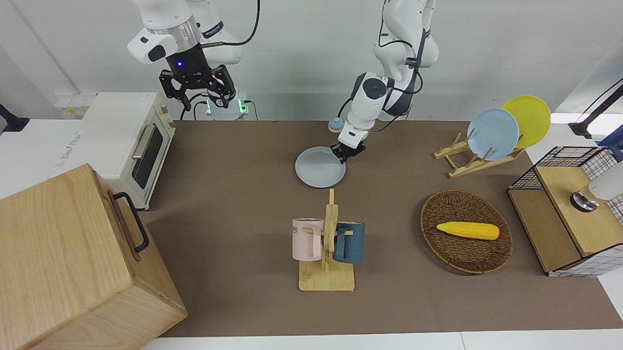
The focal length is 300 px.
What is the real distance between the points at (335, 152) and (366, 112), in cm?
21.9
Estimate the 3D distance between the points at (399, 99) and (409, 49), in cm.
14.5
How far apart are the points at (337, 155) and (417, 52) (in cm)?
40.4
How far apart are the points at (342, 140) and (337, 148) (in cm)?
11.4
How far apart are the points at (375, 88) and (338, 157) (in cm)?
30.5
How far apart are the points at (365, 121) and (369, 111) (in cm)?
4.4
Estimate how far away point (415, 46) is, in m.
0.860
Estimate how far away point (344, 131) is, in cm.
91.7
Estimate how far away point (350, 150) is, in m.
1.048
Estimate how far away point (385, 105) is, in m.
0.914
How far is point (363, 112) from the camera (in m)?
0.853
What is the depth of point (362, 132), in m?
0.916
